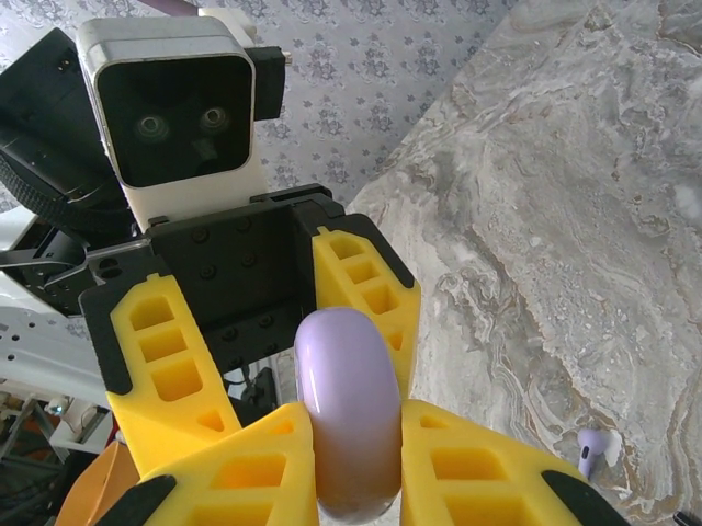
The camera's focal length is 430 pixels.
depth reading for the surface at <342, 265>	6 inches
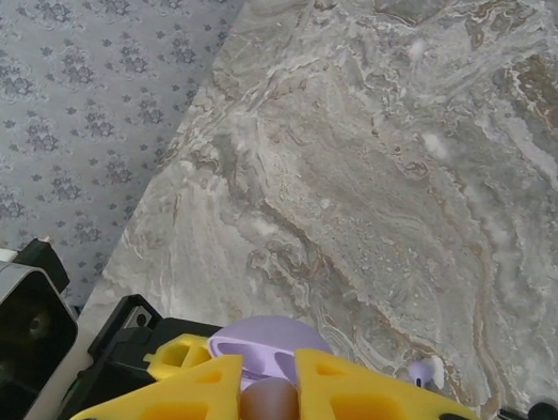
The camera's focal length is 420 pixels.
depth reading for the surface at <496, 180>	12 inches
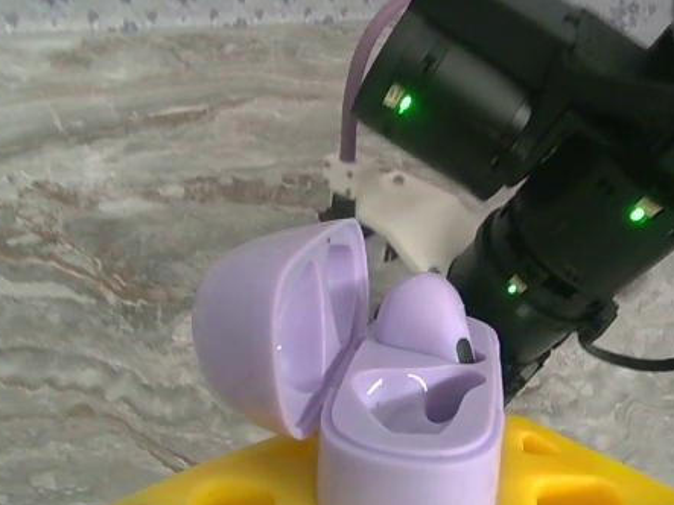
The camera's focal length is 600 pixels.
depth reading for the surface at <607, 3>	27 inches
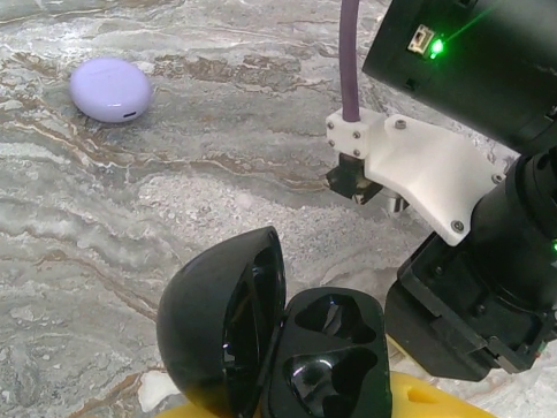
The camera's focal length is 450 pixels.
depth reading for the surface at <8, 342>	9 inches
